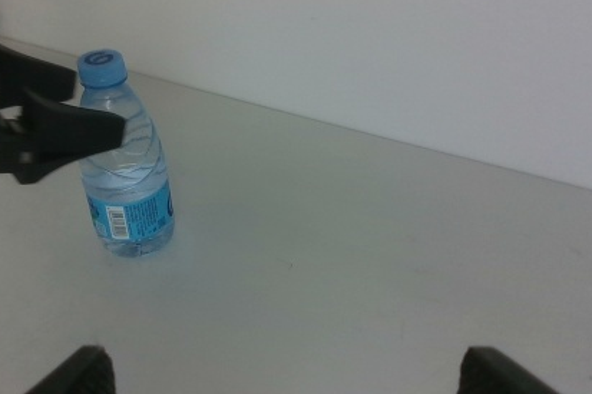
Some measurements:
<question>Taking the top-left corner as the origin, which would have the maximum y pixel coordinate, the blue cap at pixel (102, 66) or the bottle at pixel (125, 174)?</question>
<answer>The bottle</answer>
<question>When handing tools across in bottom-to-top image order, which of the bottle at pixel (125, 174) or the blue cap at pixel (102, 66) passes over last?</question>
<answer>The blue cap</answer>
<question>To tow the bottle at pixel (125, 174) further from the centre of the photo, which side of it should the rope be tied to, left or right?</question>
<answer>Left</answer>
